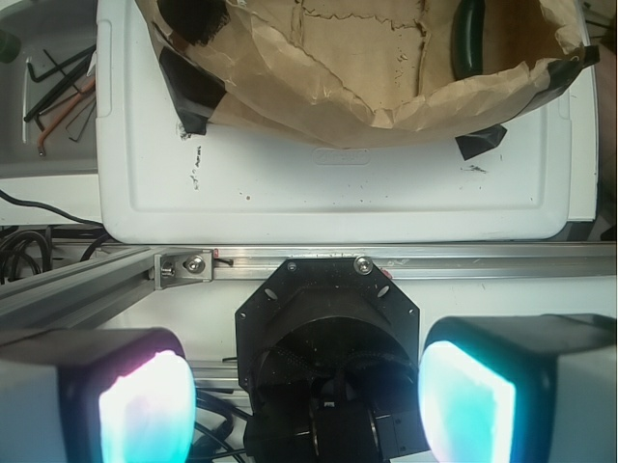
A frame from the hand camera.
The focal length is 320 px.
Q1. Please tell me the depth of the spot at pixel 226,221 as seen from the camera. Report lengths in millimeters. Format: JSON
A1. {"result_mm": 261}

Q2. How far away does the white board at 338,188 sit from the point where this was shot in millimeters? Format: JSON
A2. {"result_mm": 264}

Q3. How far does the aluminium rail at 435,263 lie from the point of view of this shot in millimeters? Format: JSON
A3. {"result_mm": 264}

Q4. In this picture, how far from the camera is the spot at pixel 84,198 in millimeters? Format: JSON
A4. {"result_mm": 268}

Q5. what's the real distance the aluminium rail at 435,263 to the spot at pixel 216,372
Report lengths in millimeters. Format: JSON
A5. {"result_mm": 206}

